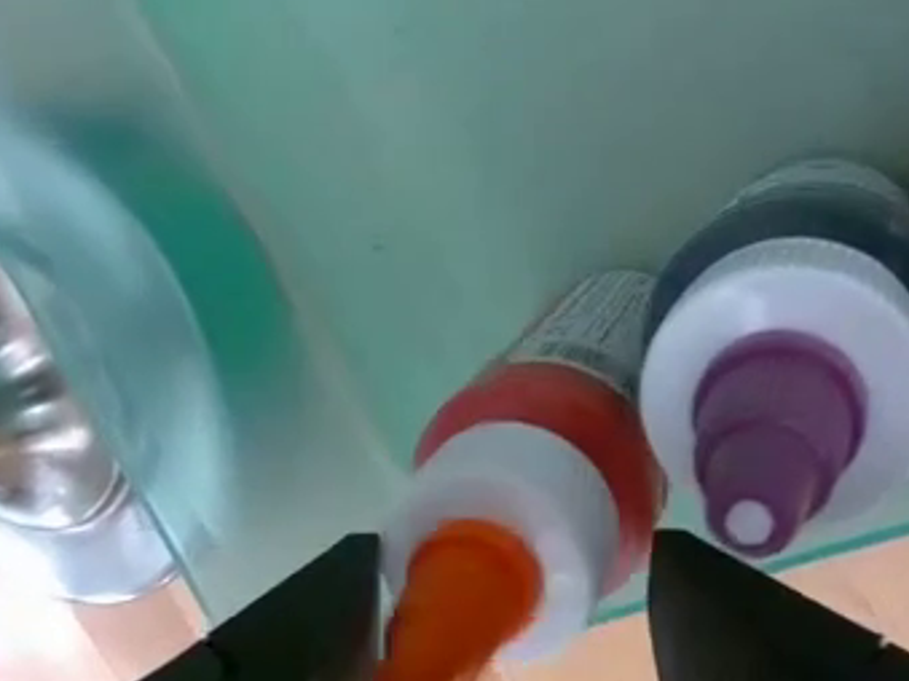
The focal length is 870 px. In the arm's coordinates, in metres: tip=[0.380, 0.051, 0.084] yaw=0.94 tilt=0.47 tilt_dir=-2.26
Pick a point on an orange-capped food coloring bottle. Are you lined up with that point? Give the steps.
Orange-capped food coloring bottle: pixel (518, 532)
Going straight down, the gripper lands at: (524, 573)
Error right in the picture: about 0.002 m
Error up in the picture: about 0.010 m
Picture right, in the arm's axes = (cos(yaw), sin(yaw)) = (cos(0.94), sin(0.94)) = (0.590, 0.808)
Picture up, in the arm's axes = (-sin(yaw), cos(yaw)) = (-0.808, 0.590)
Move = error right * picture right + error up * picture up = 0.002 * (0.590, 0.808) + 0.010 * (-0.808, 0.590) = (-0.007, 0.008) m
Goal = tip + move = (0.380, 0.051) + (-0.007, 0.008) = (0.373, 0.059) m
Distance to move = sqrt((-0.007)^2 + 0.008^2) = 0.011 m
Lined up (within 0.02 m)? 0.011 < 0.02, so yes
